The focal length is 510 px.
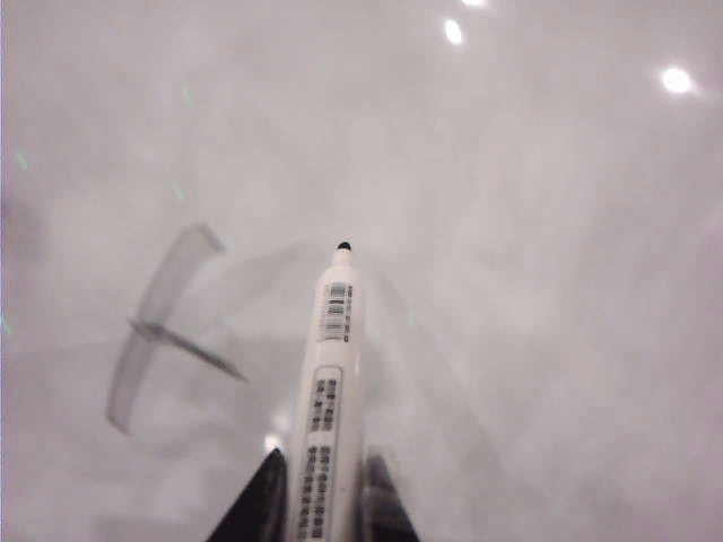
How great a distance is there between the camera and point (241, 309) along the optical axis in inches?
8.00

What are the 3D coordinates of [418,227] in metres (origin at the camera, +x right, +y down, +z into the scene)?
(0.019, -0.015, 0.190)

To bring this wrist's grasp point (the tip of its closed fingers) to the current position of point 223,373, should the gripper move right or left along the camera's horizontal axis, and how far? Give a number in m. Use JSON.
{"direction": "left", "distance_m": 0.050}

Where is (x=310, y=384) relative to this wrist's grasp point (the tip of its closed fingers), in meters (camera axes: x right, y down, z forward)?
(-0.004, -0.012, 0.016)

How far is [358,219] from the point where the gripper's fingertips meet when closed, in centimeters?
11.0

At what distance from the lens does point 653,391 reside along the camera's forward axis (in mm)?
196

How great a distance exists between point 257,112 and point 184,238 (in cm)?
5.6

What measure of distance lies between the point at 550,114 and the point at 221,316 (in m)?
0.143

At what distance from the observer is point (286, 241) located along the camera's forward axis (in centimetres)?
19.5

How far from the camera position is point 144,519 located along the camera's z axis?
232 millimetres

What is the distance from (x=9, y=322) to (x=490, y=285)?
0.643 ft

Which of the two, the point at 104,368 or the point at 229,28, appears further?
the point at 104,368

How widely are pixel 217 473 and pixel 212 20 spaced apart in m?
0.180

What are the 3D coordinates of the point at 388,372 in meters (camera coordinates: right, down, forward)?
(0.008, 0.041, 0.204)

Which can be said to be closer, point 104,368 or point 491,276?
point 491,276

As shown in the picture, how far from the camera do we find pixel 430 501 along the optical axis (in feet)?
0.711

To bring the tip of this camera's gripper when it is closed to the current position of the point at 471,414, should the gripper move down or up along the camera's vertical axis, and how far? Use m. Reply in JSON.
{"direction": "down", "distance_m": 0.021}

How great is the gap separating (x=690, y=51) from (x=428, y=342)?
0.133 m

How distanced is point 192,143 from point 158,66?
29mm

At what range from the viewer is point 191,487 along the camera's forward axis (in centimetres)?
22.6

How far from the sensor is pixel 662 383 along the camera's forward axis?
7.68 inches

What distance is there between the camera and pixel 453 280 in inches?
7.60

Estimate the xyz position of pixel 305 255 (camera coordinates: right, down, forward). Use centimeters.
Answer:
(-2.4, -0.5, 19.6)

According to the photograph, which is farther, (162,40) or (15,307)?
(15,307)

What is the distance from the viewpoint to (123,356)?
21.3cm
